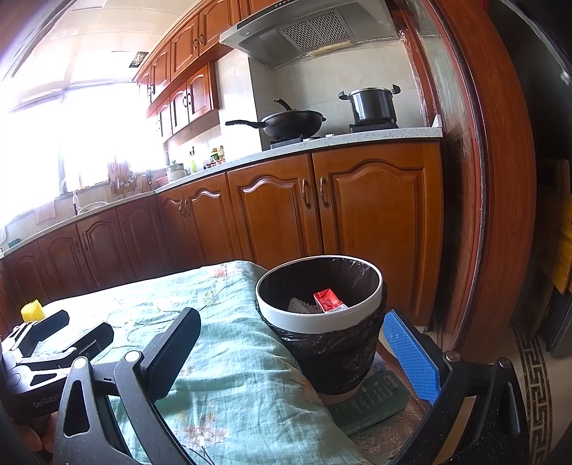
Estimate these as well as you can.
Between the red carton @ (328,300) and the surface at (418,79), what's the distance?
1193 millimetres
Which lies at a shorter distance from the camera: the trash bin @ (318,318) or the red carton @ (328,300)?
the trash bin
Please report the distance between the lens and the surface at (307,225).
833 millimetres
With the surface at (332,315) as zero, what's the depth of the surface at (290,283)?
159 millimetres
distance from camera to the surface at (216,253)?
1172 millimetres
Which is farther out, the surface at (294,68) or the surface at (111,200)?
the surface at (111,200)
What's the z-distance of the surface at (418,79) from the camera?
745 millimetres
